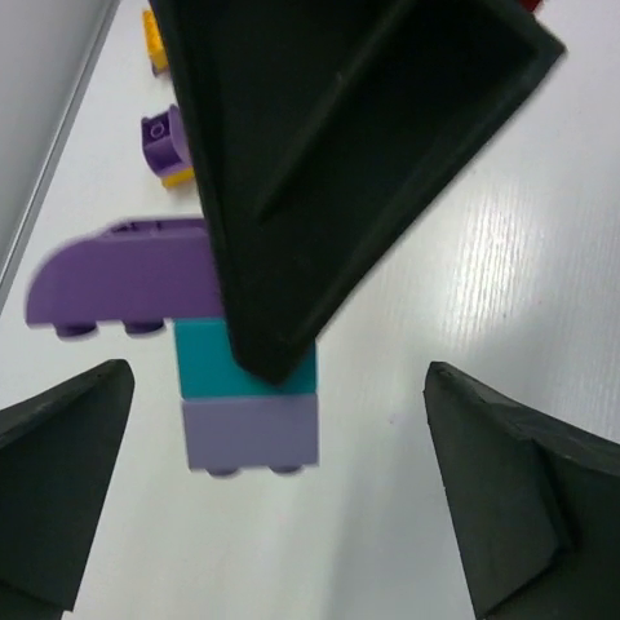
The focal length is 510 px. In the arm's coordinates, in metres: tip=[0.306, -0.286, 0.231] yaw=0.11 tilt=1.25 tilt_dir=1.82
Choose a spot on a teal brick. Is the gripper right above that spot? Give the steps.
Teal brick: at (204, 364)
Where the gripper would land: (275, 372)
Gap right in the picture ~ 0.001 m
Gap up in the picture ~ -0.007 m
Picture right, in the arm's axes = (cos(yaw), sin(yaw)) = (cos(0.11), sin(0.11)) = (0.994, 0.110)
Picture up, in the arm's axes = (-sin(yaw), cos(yaw)) = (-0.110, 0.994)
Move = gap right * picture right + gap up * picture up = 0.001 * (0.994, 0.110) + (-0.007) * (-0.110, 0.994) = (0.002, -0.007) m
Goal = tip + move = (0.306, -0.286) + (0.002, -0.007) = (0.308, -0.293) m
Length of the move = sqrt(0.002**2 + (-0.007)**2) = 0.007 m
Lined up (within 0.02 m)? 0.007 < 0.02, so yes
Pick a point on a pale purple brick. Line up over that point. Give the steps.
Pale purple brick: at (251, 433)
Where the gripper would land: (275, 372)
Gap right in the picture ~ 0.007 m (measured in the arm's xy plane; from this camera angle, the point appears left of the landing spot)
Gap up in the picture ~ -0.021 m
Picture right, in the arm's axes = (cos(yaw), sin(yaw)) = (cos(0.11), sin(0.11)) = (0.994, 0.110)
Picture up, in the arm's axes = (-sin(yaw), cos(yaw)) = (-0.110, 0.994)
Move = gap right * picture right + gap up * picture up = 0.007 * (0.994, 0.110) + (-0.021) * (-0.110, 0.994) = (0.009, -0.020) m
Goal = tip + move = (0.306, -0.286) + (0.009, -0.020) = (0.315, -0.306) m
Length of the move = sqrt(0.009**2 + (-0.020)**2) = 0.022 m
Lined up before the move (within 0.02 m)? 0.022 >= 0.02, so no
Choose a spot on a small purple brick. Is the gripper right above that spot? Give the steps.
Small purple brick: at (160, 136)
Where the gripper would land: (275, 372)
Gap right in the picture ~ -0.187 m
Gap up in the picture ~ 0.264 m
Picture right, in the arm's axes = (cos(yaw), sin(yaw)) = (cos(0.11), sin(0.11)) = (0.994, 0.110)
Picture up, in the arm's axes = (-sin(yaw), cos(yaw)) = (-0.110, 0.994)
Move = gap right * picture right + gap up * picture up = -0.187 * (0.994, 0.110) + 0.264 * (-0.110, 0.994) = (-0.215, 0.242) m
Goal = tip + move = (0.306, -0.286) + (-0.215, 0.242) = (0.091, -0.044) m
Length of the move = sqrt((-0.215)**2 + 0.242**2) = 0.324 m
Lined up (within 0.02 m)? 0.324 >= 0.02, so no
